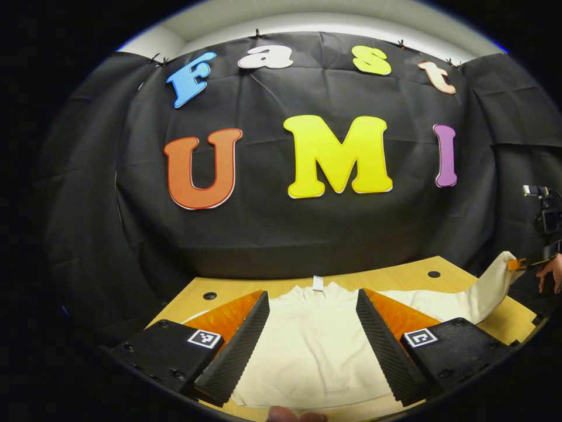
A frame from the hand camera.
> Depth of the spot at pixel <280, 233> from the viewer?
roughly 58.9 cm
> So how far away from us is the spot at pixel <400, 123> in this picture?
roughly 50.2 cm
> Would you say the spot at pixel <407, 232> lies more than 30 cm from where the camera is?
yep
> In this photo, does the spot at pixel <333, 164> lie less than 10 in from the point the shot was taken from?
nope
